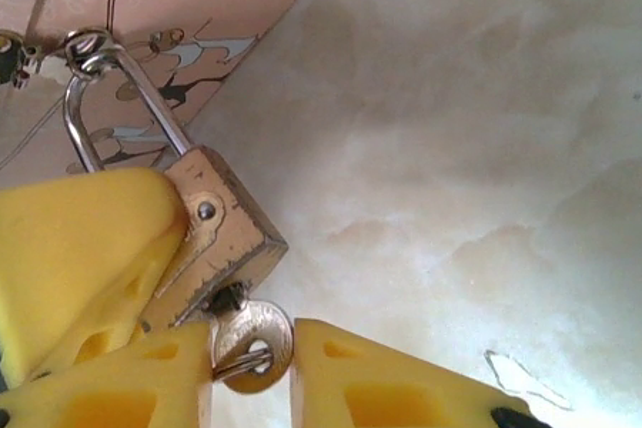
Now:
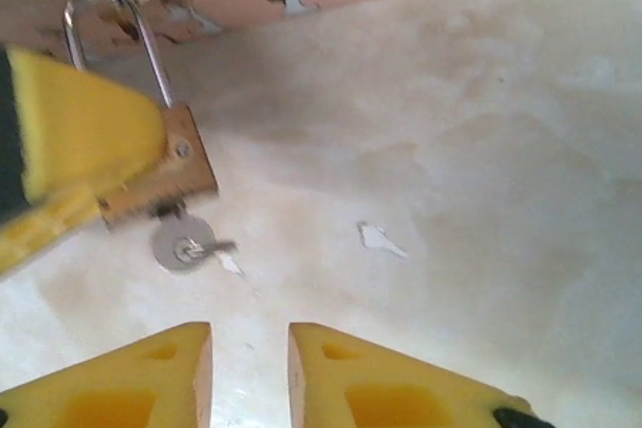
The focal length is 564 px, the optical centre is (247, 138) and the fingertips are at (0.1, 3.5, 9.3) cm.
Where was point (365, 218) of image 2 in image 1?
[493, 344]
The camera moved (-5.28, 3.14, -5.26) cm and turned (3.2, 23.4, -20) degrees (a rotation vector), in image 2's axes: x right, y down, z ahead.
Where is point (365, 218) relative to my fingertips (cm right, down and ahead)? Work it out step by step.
Match in image 1: (493, 344)
Lens distortion: small
With the camera's turn undone = (493, 344) rotated by (-3.2, -23.4, 20) degrees = (170, 397)
Shift in x = 170 − 365 = -195 px
Pixels from centre = 170 − 247 = -77 px
Depth = (focal length × move right − pixels from centre × move ahead) / shift = (564 × (-5.28) − (-77) × (-5.26)) / (-195) = (-2977.92 − 405.02) / (-195) = -3382.94 / (-195) = 17.3 cm
Right of the camera = (x − centre x) × depth / focal length = (365 − 247) × 17.3 / 564 = 3.6 cm
Down from the camera = (y − centre y) × depth / focal length = (218 − 138) × 17.3 / 564 = 2.5 cm
From the fingertips = (right, down, depth) − fingertips = (3.6, 2.5, 17.3) − (0.1, 3.5, 9.3) = (3.5, -1.0, 8.0) cm
If I closed now, would that point be between the fingertips? no
